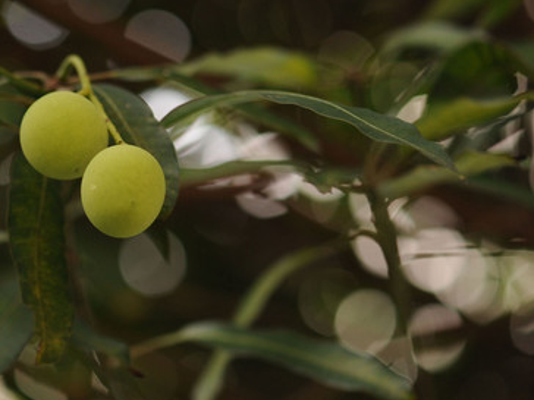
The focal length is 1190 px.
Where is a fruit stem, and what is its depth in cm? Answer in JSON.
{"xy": [87, 90], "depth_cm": 32.8}
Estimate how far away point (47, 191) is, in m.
0.35
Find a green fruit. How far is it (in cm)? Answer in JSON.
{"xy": [123, 191], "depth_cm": 29.3}
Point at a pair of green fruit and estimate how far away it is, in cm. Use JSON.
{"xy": [94, 161], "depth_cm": 30.0}
